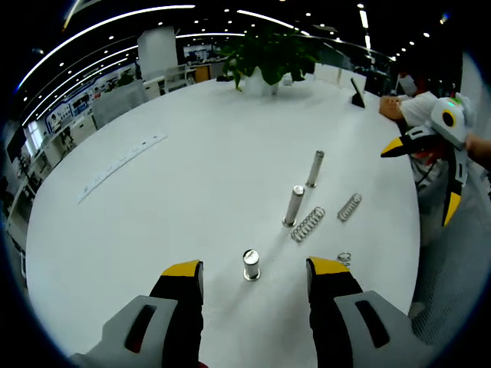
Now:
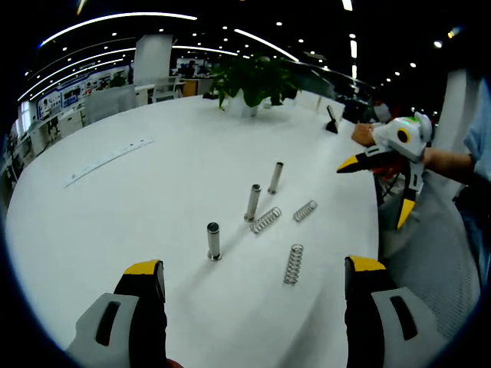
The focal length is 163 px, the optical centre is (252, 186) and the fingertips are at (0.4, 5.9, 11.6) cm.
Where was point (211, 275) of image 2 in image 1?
[250, 297]
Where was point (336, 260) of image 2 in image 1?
[383, 266]
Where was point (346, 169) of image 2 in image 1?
[390, 153]
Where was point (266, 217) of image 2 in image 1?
[309, 221]
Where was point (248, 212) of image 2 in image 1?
[288, 216]
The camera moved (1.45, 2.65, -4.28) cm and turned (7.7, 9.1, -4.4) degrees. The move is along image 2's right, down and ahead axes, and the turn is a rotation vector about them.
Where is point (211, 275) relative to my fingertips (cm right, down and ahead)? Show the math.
Match in image 1: (250, 297)
Lens distortion: too large to triangulate
Depth ~ 15.8 cm
Right of the camera ~ -4.6 cm
Down from the camera ~ 9.9 cm
Offset = (right, down, depth) - fingertips = (-4.6, 9.9, 15.8) - (0.4, 5.9, 11.6) = (-5.0, 4.0, 4.2) cm
Is that point where the fingertips would close? no
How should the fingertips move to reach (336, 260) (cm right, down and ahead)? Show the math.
Match in image 1: (383, 266)
Lens distortion: too large to triangulate
Depth ~ 19.3 cm
Right of the camera ~ 11.9 cm
Down from the camera ~ 10.5 cm
Offset = (right, down, depth) - fingertips = (11.9, 10.5, 19.3) - (0.4, 5.9, 11.6) = (11.5, 4.6, 7.7) cm
Is that point where the fingertips would close? no
